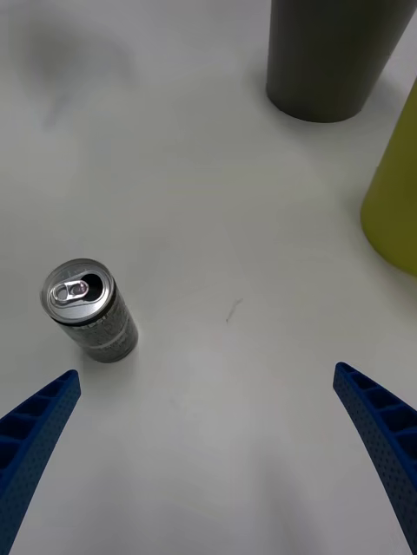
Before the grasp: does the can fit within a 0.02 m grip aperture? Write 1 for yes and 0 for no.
0
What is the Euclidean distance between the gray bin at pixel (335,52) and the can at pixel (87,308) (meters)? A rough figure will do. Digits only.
0.42
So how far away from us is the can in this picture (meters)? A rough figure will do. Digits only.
0.24
